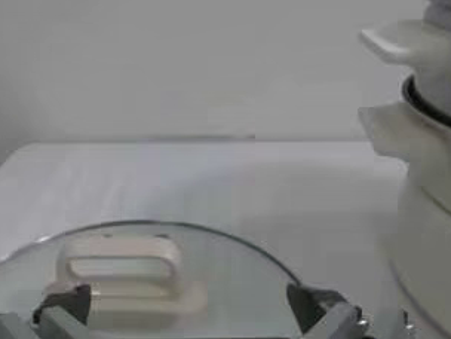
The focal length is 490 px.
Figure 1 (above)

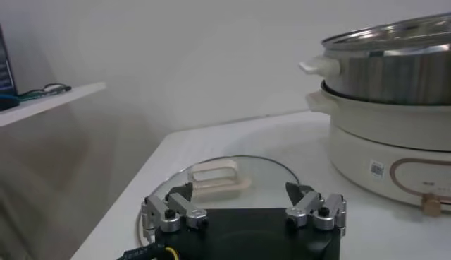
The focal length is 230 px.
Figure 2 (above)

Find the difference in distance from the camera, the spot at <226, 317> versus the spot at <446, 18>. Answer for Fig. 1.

Around 5.0 cm deeper.

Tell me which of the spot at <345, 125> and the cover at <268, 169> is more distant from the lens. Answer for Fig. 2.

The more distant is the cover at <268, 169>.

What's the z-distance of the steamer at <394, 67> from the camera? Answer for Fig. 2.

Estimated at 25.4 cm.

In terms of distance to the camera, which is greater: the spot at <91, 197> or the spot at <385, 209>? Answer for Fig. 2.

the spot at <91, 197>

